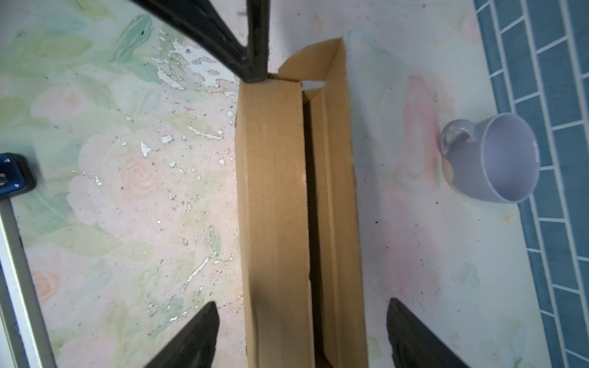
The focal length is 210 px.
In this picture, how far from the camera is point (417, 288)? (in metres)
0.33 m
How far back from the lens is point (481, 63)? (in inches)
15 in
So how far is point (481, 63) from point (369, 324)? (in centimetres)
48 cm
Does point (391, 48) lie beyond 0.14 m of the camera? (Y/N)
Y
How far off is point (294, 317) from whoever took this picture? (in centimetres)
13 cm
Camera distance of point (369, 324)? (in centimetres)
30 cm
